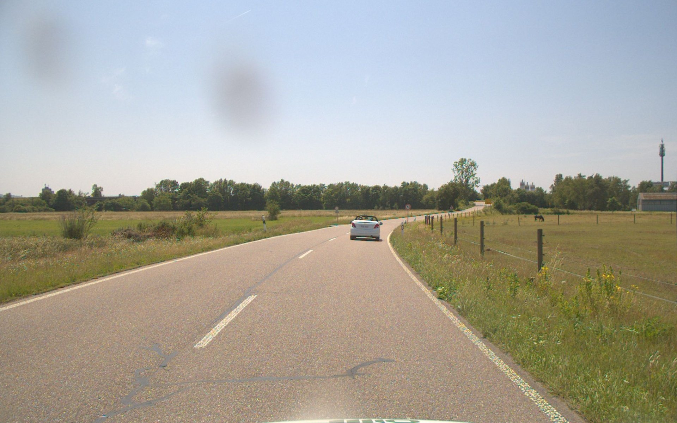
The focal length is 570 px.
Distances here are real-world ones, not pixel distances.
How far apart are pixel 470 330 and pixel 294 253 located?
12.7 metres

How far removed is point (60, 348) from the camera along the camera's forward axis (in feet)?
19.9

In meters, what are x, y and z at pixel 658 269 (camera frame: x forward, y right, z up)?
(21.68, 11.98, -2.24)

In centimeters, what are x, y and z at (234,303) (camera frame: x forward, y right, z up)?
(919, -177, -147)

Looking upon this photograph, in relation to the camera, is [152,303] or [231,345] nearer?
[231,345]

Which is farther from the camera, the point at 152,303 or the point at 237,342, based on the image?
the point at 152,303

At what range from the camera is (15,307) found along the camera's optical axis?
8.26 metres

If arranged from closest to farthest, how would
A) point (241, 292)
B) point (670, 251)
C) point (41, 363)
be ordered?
point (41, 363)
point (241, 292)
point (670, 251)

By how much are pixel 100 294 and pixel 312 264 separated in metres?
7.35

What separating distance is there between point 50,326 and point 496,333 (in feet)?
17.9

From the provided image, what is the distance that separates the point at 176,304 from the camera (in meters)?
9.08

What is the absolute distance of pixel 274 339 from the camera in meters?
6.68

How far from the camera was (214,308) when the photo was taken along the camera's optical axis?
8.74 m

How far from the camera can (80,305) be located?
8760mm

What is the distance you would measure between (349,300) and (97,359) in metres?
4.79

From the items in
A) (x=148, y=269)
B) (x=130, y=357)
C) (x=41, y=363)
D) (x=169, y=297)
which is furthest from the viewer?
(x=148, y=269)

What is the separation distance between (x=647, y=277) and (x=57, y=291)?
16.9 meters

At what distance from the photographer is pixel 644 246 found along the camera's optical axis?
33787 mm

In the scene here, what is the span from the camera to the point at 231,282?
38.6 ft

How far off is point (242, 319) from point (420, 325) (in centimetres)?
243

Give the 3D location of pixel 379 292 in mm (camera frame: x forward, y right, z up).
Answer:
(10736, 676, -1521)

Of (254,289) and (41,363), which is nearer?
(41,363)

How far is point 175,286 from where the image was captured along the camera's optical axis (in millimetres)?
11019
